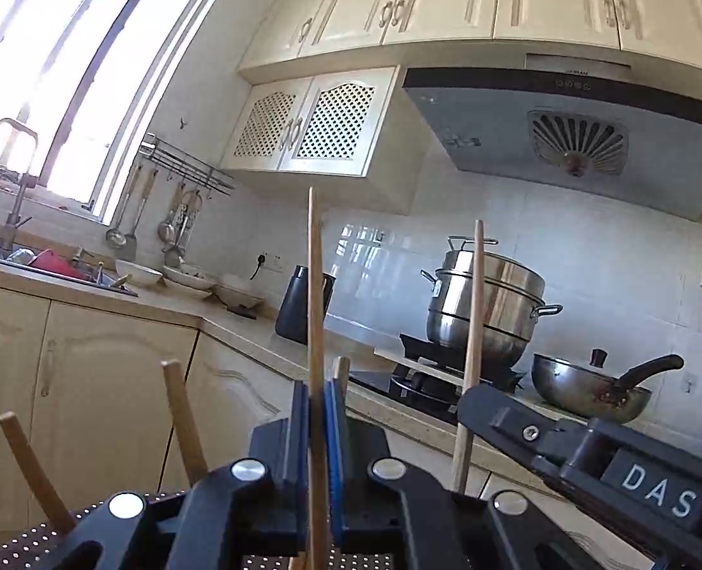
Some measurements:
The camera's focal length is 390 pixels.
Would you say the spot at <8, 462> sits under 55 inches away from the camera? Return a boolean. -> true
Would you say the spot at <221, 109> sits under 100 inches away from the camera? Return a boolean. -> true
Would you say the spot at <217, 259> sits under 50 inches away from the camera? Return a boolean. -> false
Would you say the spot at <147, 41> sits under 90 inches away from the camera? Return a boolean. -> true
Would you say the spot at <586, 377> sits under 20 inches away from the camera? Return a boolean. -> false
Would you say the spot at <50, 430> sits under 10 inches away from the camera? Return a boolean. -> false
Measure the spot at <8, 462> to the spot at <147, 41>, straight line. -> Looks like 64.3 inches.
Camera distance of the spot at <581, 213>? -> I'd estimate 43.5 inches.
